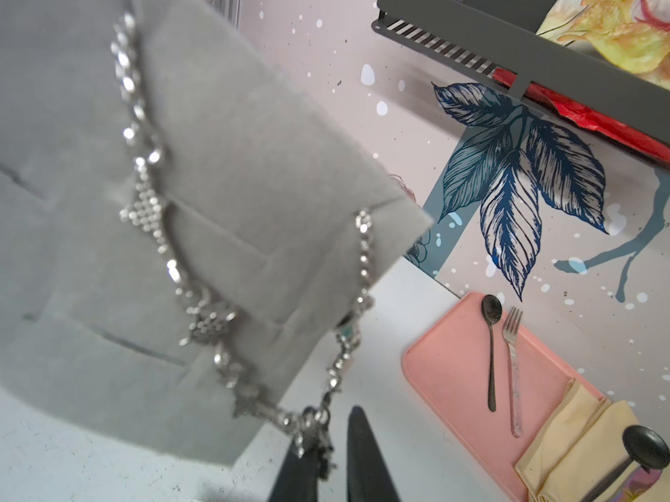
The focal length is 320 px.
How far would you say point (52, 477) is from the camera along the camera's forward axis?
0.274m

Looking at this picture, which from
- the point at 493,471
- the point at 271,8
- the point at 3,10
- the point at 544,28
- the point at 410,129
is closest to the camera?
the point at 3,10

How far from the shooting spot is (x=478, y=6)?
41.6 centimetres

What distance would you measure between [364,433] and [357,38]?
2.071ft

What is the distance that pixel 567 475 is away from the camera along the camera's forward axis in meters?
0.407

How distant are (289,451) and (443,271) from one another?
23.83 inches

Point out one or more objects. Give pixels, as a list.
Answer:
- silver necklace (154, 193)

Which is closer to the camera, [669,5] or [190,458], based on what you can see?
[190,458]

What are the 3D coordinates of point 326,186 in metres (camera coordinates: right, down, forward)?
(-0.002, -0.011, 0.060)

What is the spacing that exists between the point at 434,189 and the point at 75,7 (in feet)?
1.962

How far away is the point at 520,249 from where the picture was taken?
55.1cm

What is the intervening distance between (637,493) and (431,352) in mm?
287

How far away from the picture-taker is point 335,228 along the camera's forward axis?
0.063 m

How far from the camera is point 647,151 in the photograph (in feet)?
0.990

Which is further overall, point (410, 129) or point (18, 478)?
point (410, 129)

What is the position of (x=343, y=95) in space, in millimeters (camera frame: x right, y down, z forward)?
(17, -287, 625)

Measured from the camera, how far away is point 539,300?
56.4 cm

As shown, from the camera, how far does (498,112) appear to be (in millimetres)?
494
